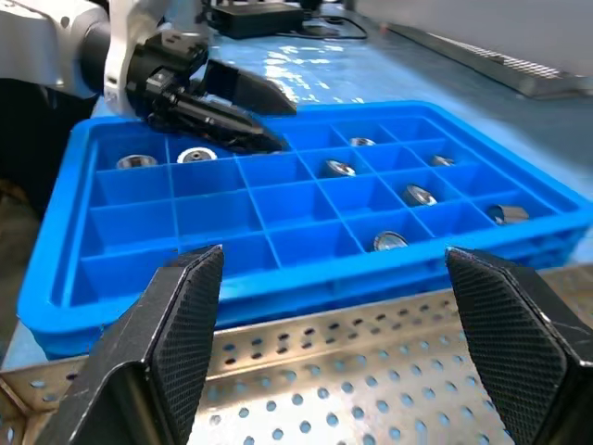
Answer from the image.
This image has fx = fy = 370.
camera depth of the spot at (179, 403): 68 millimetres
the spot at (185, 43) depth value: 239 millimetres
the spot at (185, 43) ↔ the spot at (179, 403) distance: 234 millimetres
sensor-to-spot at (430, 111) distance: 401 millimetres
